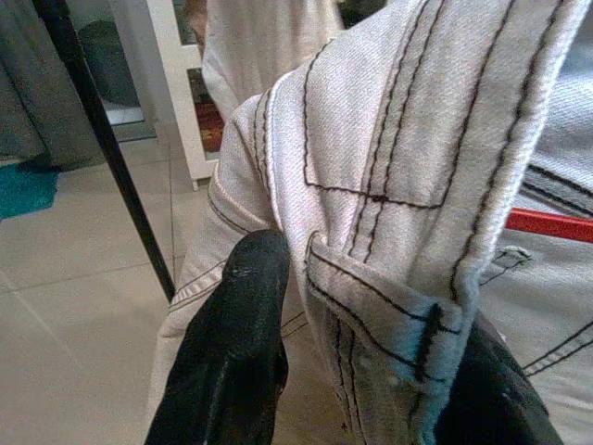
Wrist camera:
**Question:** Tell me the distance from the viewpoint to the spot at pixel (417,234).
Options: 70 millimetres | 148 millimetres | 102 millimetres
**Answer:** 70 millimetres

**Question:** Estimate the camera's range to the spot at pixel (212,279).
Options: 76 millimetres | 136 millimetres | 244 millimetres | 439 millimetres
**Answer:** 136 millimetres

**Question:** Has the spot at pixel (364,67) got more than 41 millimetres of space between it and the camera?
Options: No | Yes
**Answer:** Yes

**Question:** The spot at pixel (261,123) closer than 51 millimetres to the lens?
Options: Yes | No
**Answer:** No

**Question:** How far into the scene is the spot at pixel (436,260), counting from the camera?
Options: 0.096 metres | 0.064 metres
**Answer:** 0.064 metres

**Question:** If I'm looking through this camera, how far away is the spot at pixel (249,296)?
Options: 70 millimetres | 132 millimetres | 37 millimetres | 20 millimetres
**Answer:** 70 millimetres

